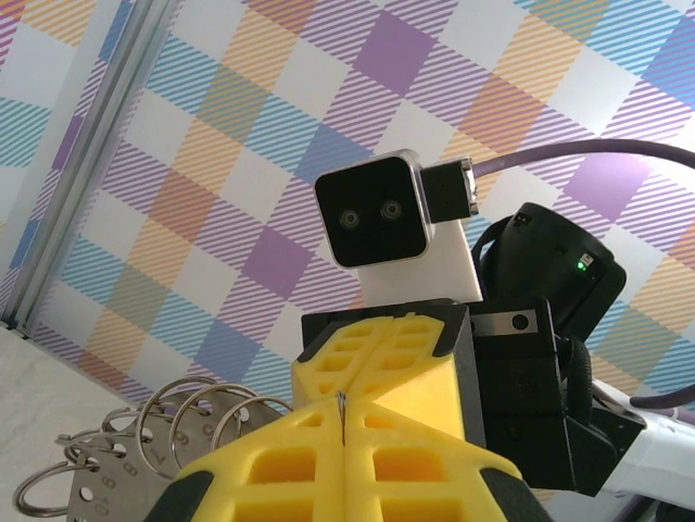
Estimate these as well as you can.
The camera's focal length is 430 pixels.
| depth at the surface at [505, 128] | 0.61 meters |
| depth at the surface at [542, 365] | 0.16 meters |
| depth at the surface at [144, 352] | 0.72 meters |
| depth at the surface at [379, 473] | 0.07 meters |
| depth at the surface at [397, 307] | 0.18 meters |
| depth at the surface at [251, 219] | 0.67 meters |
